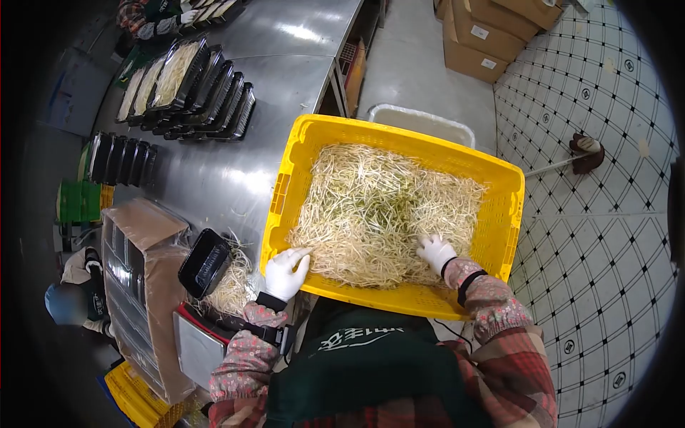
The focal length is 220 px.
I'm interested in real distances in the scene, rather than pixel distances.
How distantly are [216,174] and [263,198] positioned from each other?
7.53 inches

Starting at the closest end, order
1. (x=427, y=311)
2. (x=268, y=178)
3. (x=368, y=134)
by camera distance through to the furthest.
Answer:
(x=427, y=311)
(x=368, y=134)
(x=268, y=178)

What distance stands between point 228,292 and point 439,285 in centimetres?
64.3

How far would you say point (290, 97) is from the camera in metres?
0.563

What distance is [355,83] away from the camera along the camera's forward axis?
3.304 ft

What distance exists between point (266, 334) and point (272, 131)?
519mm

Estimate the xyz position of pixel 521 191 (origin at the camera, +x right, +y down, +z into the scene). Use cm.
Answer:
(42.1, -4.8, 41.8)

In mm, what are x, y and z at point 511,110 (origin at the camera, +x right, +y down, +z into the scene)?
(1102, -693, 1085)

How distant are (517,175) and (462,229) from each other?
24.6 cm

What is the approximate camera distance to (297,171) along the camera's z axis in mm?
507

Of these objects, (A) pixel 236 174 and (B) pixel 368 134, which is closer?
(B) pixel 368 134

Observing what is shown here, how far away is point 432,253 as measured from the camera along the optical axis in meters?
0.546

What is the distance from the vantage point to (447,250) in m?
0.537

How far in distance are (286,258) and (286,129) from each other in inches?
14.09

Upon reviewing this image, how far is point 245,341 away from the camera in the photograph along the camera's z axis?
33.4 cm

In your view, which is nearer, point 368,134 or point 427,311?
point 427,311

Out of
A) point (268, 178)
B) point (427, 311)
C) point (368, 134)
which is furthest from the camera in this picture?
point (268, 178)

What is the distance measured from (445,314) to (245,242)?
540 millimetres

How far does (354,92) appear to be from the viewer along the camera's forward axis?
1.028 metres

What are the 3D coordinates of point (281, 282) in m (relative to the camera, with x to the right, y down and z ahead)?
(-0.142, 0.147, 0.420)

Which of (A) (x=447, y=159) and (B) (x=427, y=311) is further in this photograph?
(A) (x=447, y=159)

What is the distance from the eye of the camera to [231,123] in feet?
1.650

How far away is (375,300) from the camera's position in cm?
45.6
